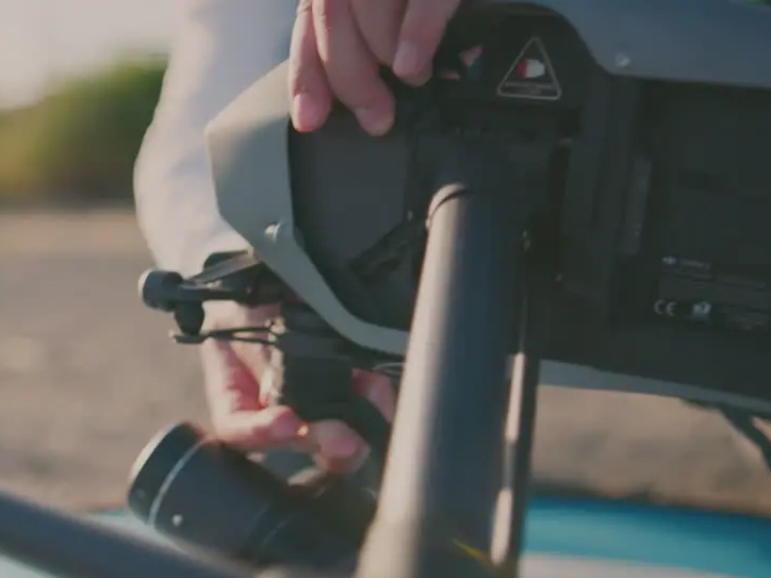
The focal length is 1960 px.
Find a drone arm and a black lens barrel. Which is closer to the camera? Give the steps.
Drone arm: at (28, 531), depth ≈ 77.3 cm
Black lens barrel: at (236, 505), depth ≈ 90.2 cm
Comparison: 77.3 < 90.2
Closer to the camera: drone arm
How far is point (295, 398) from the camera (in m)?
0.941
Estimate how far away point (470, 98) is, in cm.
84.0
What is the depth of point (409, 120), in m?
0.851
